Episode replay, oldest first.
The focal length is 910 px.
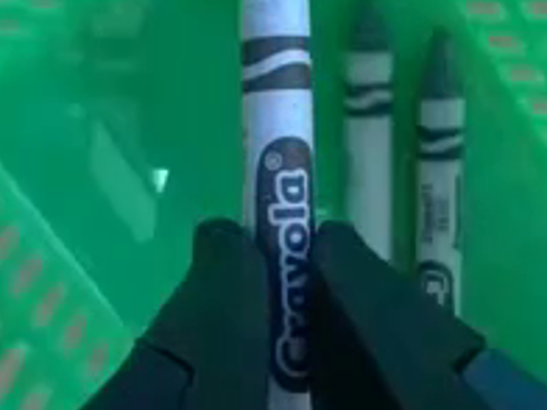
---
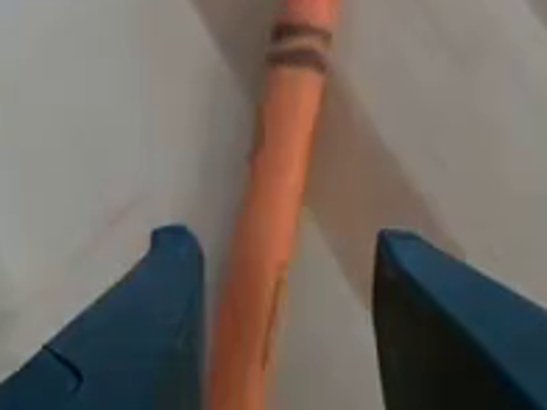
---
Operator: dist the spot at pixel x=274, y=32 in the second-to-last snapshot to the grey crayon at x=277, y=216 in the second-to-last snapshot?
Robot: About 2.0cm
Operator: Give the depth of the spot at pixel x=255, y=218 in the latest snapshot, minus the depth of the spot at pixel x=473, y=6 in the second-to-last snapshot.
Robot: -3.0cm
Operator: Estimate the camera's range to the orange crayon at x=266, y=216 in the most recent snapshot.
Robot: About 13.1cm
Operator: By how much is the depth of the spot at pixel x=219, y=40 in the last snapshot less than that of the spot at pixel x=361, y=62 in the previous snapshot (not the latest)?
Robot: 3.1cm
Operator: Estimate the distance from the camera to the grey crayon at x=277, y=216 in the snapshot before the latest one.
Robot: About 10.0cm
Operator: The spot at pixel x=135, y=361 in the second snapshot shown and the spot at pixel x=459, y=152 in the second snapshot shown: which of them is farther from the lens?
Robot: The spot at pixel x=459, y=152 in the second snapshot shown
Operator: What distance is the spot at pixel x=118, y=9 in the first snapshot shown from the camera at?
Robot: About 16.6cm
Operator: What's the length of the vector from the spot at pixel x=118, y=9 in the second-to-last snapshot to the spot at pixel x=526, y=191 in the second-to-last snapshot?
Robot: About 8.5cm
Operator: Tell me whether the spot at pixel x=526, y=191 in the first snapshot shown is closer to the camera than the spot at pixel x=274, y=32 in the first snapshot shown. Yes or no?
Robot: No
